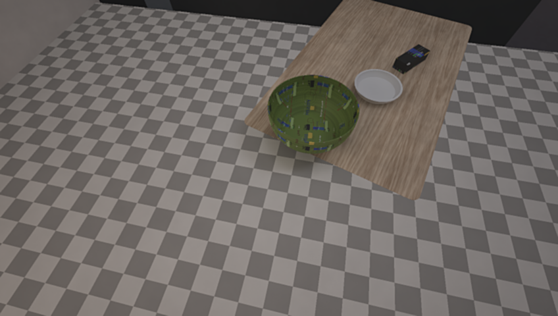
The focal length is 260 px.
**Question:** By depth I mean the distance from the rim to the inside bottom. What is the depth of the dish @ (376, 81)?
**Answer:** 1.1 cm

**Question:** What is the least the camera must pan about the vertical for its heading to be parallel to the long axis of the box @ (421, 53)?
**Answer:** 53 deg

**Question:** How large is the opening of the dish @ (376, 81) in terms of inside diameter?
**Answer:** 7.6 cm

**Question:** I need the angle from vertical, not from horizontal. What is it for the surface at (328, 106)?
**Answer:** 36 deg

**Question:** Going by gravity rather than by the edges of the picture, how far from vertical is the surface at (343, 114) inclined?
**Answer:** 30 deg

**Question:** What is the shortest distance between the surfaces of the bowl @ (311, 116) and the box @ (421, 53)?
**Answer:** 16.8 cm

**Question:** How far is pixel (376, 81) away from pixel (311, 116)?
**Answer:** 14.9 cm

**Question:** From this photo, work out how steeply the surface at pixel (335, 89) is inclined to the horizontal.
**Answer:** 83 deg

